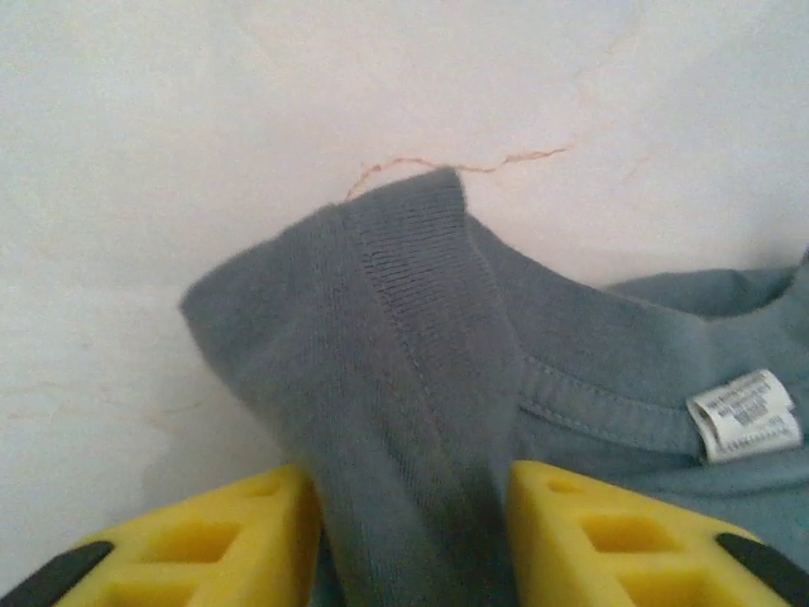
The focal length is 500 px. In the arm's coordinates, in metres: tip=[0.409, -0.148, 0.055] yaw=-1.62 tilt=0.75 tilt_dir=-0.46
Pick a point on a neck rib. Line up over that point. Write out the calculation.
Neck rib: pixel (411, 266)
Where the gripper would land: (413, 487)
Gap right in the picture ~ -0.001 m
Gap up in the picture ~ 0.042 m
Picture right, in the arm's axes = (cos(yaw), sin(yaw)) = (cos(-1.62), sin(-1.62)) = (-0.049, -0.999)
Picture up, in the arm's axes = (-sin(yaw), cos(yaw)) = (0.999, -0.049)
Move = gap right * picture right + gap up * picture up = -0.001 * (-0.049, -0.999) + 0.042 * (0.999, -0.049) = (0.042, -0.001) m
Target = tip + move = (0.409, -0.148) + (0.042, -0.001) = (0.451, -0.149) m
Distance to move = sqrt(0.042**2 + (-0.001)**2) = 0.042 m
Lined up already (within 0.02 m)? 0.042 >= 0.02, so no
